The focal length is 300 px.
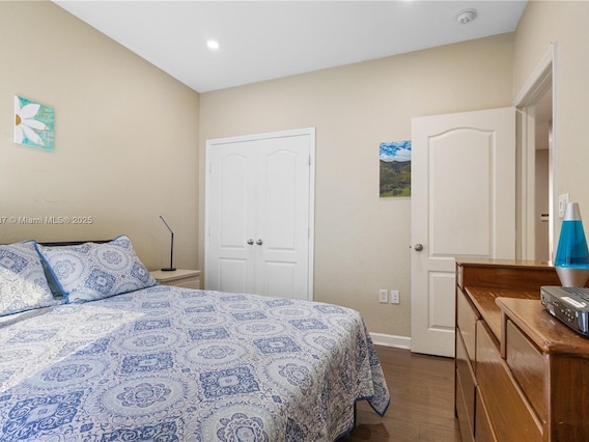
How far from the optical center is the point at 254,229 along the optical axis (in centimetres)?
351

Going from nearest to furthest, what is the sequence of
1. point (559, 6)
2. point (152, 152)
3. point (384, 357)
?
1. point (559, 6)
2. point (384, 357)
3. point (152, 152)

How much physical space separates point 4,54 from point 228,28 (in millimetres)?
1570

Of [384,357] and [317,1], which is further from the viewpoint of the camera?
[384,357]

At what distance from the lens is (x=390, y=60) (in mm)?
2957

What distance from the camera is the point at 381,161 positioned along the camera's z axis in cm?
297

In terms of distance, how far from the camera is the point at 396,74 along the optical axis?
2.94 m

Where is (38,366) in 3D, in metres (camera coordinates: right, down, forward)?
(-0.86, 0.49, 1.01)

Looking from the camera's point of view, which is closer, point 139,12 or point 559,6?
point 559,6

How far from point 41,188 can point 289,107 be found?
237cm

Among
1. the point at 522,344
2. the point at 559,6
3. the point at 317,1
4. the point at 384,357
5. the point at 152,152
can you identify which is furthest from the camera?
the point at 152,152

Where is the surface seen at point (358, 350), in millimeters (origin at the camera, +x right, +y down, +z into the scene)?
(342, 692, 1625)

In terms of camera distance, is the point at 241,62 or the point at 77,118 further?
the point at 241,62

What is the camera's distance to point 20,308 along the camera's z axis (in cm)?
161

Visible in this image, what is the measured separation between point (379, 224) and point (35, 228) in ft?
9.24

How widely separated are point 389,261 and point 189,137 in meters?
2.71

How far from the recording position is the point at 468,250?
2595 mm

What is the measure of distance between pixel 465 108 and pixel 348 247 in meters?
1.65

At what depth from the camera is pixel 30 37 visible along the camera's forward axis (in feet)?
6.94

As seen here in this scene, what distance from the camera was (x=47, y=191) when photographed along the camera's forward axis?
223 centimetres

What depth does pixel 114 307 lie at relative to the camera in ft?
5.74

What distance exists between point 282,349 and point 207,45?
2769 millimetres

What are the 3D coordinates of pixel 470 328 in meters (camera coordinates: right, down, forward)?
(0.78, 0.48, 1.36)
